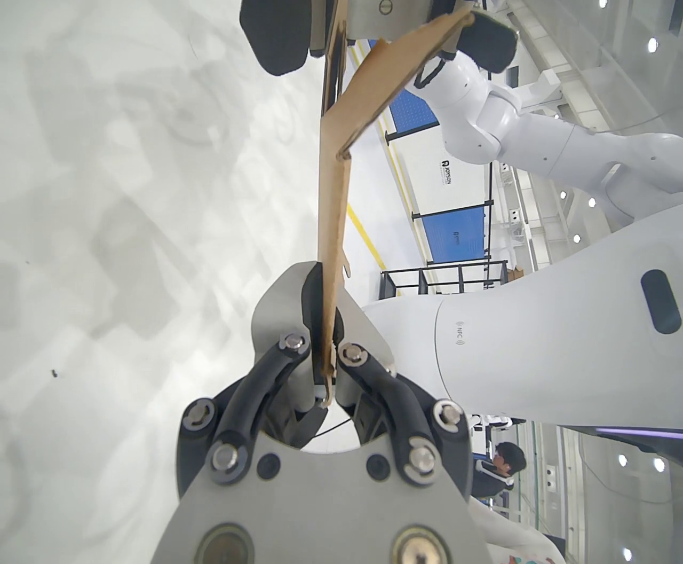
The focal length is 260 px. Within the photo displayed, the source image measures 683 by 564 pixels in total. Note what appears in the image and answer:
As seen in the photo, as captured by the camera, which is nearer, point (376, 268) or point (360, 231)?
point (360, 231)

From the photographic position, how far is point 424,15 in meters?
0.146

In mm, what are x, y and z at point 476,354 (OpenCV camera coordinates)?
(226, 102, 378)

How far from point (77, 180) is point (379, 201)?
109.08 inches

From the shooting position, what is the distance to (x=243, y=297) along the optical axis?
276 millimetres

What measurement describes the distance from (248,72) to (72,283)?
30.3 cm

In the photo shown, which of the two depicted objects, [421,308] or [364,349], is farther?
[421,308]

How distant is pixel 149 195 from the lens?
192mm

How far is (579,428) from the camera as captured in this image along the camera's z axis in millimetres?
305

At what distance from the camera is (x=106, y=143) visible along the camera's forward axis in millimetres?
166

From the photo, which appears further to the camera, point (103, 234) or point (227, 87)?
point (227, 87)

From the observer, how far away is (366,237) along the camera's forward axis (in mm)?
2307

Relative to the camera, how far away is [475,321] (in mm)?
397

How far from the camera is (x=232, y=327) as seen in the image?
0.260m

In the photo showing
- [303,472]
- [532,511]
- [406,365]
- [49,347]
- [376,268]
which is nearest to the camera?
[303,472]

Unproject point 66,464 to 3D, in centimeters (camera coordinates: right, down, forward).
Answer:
(-15.3, 10.5, 13.4)

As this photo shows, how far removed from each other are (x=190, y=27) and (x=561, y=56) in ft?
22.492

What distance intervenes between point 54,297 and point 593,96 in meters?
6.458

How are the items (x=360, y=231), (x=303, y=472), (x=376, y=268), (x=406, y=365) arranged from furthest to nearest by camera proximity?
(x=376, y=268)
(x=360, y=231)
(x=406, y=365)
(x=303, y=472)

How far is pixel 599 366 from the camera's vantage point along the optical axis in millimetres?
262

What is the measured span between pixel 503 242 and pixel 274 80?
5.538 meters

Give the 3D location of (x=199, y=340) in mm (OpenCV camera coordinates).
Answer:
(-113, 48, 225)

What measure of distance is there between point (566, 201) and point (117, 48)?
668.6 cm
